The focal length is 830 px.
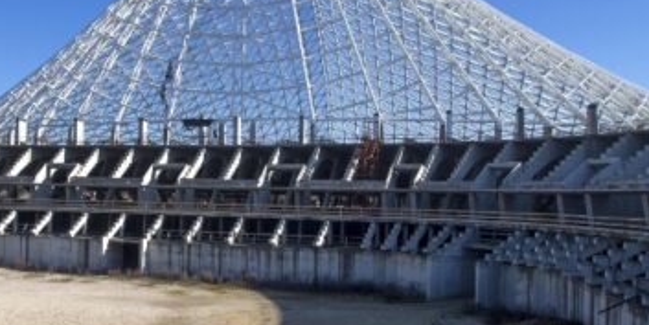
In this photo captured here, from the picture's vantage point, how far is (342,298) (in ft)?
133

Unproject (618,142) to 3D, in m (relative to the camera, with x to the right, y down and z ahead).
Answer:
(13.62, -0.94, 40.89)

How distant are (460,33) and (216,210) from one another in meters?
22.7

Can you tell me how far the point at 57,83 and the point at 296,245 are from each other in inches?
1176

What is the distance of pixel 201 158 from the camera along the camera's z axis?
5423 centimetres

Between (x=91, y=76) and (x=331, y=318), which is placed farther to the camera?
(x=91, y=76)

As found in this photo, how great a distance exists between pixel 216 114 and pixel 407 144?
55.5ft

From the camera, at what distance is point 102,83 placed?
65.1 m

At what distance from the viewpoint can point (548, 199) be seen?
45769 mm

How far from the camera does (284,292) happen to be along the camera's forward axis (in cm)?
4234

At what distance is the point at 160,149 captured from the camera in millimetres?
55268

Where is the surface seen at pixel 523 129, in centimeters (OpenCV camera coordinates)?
(1067, -180, 4693)

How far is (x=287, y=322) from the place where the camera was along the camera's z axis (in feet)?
106

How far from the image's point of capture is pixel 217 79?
208 ft

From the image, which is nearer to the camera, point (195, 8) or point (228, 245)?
point (228, 245)

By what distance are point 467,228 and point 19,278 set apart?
2454cm

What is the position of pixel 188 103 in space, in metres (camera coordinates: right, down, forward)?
(-10.29, -4.46, 62.13)

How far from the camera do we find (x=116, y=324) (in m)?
30.6

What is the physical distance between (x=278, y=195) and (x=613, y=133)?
806 inches

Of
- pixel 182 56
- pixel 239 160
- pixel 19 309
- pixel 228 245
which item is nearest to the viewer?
pixel 19 309

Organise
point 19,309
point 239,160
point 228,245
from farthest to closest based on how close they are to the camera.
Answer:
1. point 239,160
2. point 228,245
3. point 19,309

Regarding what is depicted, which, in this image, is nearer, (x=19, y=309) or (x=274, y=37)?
(x=19, y=309)

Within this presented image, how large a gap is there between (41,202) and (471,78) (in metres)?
30.1
